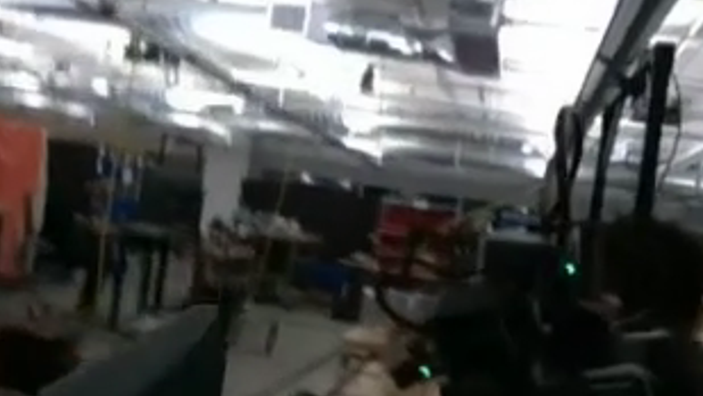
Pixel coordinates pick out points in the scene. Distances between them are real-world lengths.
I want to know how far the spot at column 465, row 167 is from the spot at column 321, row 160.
1.17 m
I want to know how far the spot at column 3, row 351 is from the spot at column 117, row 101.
2.08 m
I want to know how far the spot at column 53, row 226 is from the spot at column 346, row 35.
2.58 m
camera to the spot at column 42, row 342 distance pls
4.38 m
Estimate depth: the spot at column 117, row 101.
5.64 m
